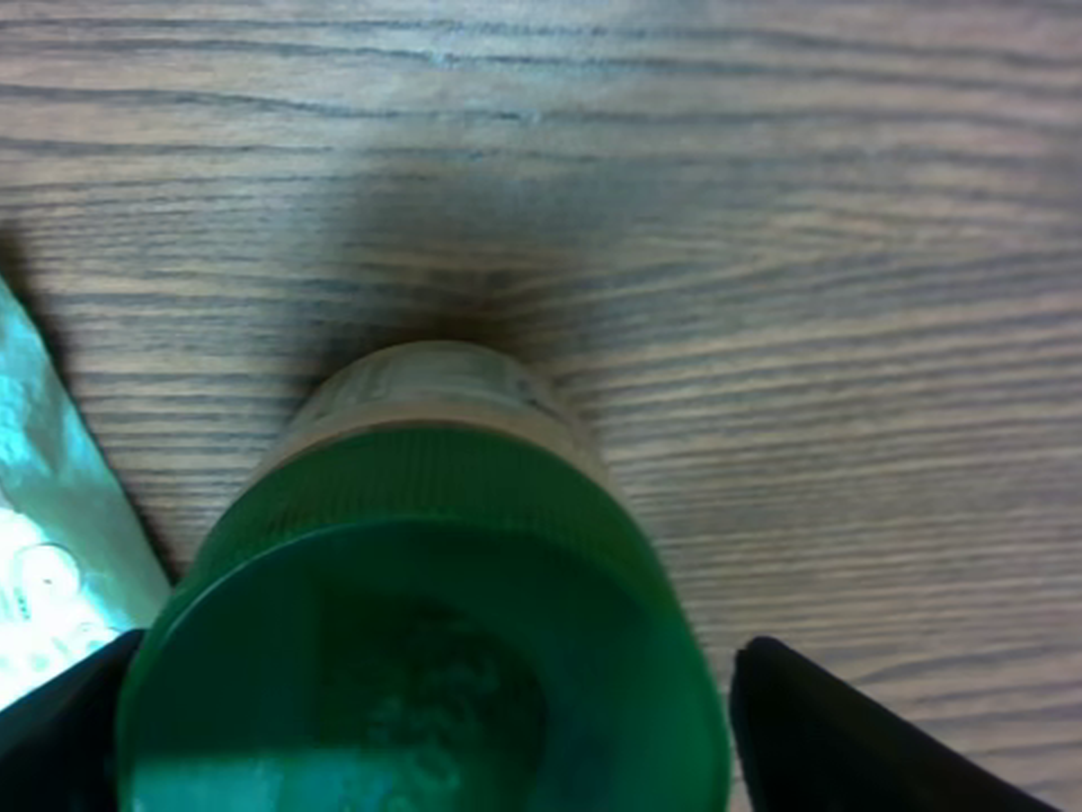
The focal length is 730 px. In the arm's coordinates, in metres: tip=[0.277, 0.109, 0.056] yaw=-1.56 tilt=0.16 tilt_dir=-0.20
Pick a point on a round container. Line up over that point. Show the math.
Round container: pixel (422, 652)
Spot straight below the gripper: (456, 671)
Offset right in the picture: about -0.004 m
Offset up in the picture: about 0.014 m
Picture right, in the arm's axes = (cos(yaw), sin(yaw)) = (cos(-1.56), sin(-1.56)) = (0.011, -1.000)
Picture up, in the arm's axes = (-sin(yaw), cos(yaw)) = (1.000, 0.011)
Move = offset right * picture right + offset up * picture up = -0.004 * (0.011, -1.000) + 0.014 * (1.000, 0.011) = (0.014, 0.004) m
Target = tip + move = (0.277, 0.109) + (0.014, 0.004) = (0.291, 0.113) m
Length of the move = sqrt(0.014^2 + 0.004^2) = 0.015 m
Lined up to begin with (within 0.02 m)? 0.015 < 0.02, so yes
